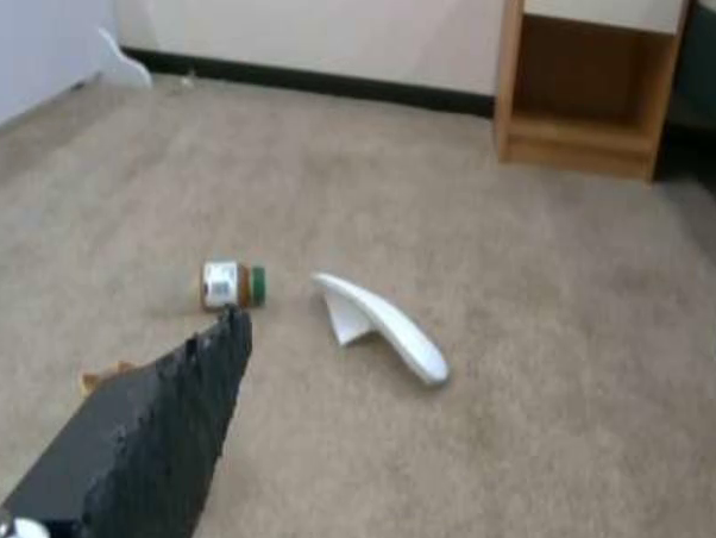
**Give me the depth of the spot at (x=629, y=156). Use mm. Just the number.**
1423

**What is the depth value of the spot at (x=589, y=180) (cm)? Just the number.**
139.6

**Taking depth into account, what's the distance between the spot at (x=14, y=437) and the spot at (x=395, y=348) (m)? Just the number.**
0.456

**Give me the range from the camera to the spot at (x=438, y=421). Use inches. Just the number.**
29.3

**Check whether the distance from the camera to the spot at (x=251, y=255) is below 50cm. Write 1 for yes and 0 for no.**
0

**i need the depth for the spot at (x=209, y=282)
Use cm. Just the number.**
89.5

